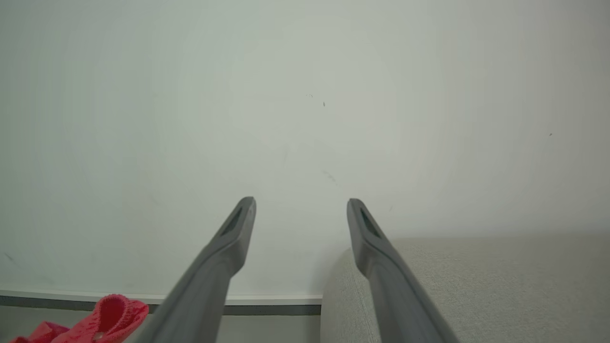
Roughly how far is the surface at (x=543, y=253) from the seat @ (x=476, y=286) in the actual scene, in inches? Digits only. 6.8
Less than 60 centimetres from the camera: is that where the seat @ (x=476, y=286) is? yes
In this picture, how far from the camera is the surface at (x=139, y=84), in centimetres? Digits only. 47.8
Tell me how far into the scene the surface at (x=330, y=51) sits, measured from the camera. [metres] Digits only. 0.466
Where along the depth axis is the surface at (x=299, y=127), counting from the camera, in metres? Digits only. 0.517
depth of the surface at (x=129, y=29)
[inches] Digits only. 17.4
